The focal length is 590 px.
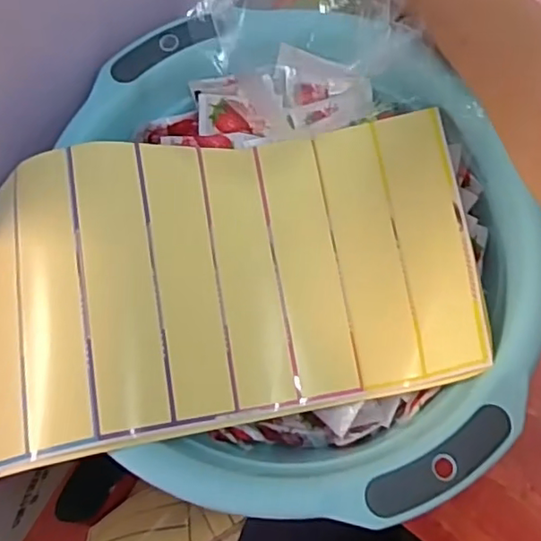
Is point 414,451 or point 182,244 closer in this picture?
point 414,451

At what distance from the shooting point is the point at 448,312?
346 millimetres

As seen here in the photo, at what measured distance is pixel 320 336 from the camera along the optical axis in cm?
37.2

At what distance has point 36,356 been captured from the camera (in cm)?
35.7

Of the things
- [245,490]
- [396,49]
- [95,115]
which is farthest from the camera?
[95,115]

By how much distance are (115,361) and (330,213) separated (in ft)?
0.532

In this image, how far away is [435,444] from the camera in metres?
0.304

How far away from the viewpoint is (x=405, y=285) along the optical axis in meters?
0.368

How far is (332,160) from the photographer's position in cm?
39.2

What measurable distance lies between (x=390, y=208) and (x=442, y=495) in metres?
0.176

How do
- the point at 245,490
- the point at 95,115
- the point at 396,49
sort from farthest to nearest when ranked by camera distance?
the point at 95,115, the point at 396,49, the point at 245,490

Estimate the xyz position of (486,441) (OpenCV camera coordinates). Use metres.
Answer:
(0.113, 0.089, 0.301)

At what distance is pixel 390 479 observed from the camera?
0.300 m

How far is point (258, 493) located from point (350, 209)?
185mm

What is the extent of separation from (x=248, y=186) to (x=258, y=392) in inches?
5.27

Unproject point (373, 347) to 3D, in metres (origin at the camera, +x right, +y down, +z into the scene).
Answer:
(0.065, 0.049, 0.368)

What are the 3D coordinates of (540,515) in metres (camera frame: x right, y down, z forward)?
(0.180, 0.163, 0.384)

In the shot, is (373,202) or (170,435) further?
(373,202)

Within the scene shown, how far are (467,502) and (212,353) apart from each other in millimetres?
201

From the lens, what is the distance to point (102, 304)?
0.332 m

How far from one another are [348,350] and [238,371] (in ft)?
0.233

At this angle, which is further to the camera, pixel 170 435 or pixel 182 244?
pixel 182 244

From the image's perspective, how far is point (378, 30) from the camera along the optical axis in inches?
13.52
